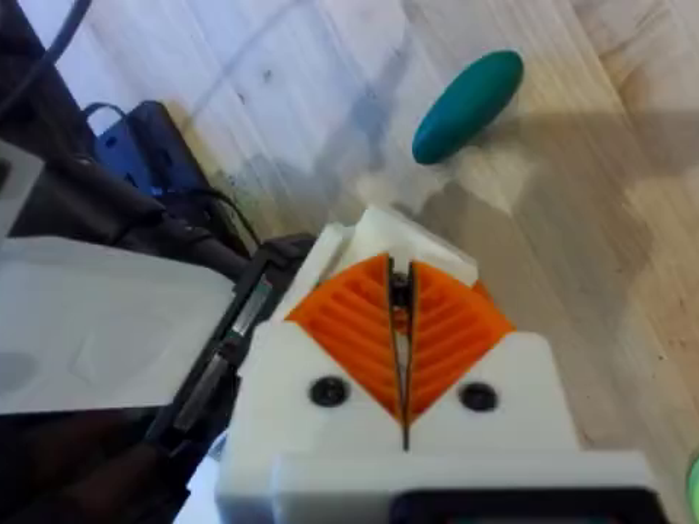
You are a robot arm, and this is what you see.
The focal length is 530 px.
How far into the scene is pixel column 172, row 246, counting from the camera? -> Approx. 232 millimetres
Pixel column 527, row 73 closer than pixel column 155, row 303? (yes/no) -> No
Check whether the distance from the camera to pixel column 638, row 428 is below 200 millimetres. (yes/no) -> No
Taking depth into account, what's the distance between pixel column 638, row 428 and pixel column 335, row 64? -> Approx. 331 millimetres
